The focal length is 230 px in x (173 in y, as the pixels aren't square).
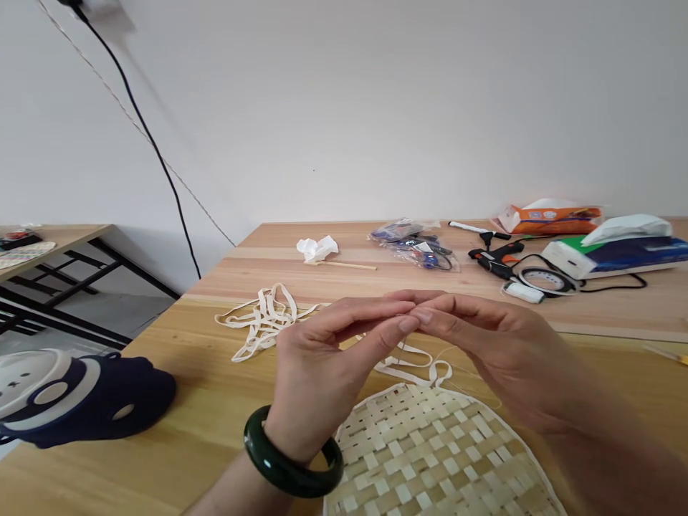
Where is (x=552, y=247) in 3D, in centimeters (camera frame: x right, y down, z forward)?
(40.1, -2.8, 43.4)

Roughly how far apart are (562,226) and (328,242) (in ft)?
1.755

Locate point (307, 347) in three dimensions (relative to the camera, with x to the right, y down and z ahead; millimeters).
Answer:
(-23, 73, 139)

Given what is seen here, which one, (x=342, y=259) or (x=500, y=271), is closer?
(x=500, y=271)

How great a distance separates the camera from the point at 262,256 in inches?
23.86

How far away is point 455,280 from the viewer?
43.9 centimetres

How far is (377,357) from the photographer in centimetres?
13.4

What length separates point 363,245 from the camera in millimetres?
578

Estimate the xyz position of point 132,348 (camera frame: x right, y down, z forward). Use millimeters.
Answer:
(-386, 218, 413)

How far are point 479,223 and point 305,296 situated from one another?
1.684ft

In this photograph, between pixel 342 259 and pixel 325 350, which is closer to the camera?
pixel 325 350

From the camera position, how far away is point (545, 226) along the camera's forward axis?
504 mm

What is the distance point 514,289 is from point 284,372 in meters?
0.408

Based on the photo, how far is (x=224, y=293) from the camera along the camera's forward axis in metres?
0.492

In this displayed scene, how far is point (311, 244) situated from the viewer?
1.828ft

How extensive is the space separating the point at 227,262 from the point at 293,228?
0.770 feet

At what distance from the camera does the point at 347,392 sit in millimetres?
125

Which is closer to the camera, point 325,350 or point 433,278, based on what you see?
point 325,350

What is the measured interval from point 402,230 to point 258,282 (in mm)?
357

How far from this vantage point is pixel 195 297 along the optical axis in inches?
19.51
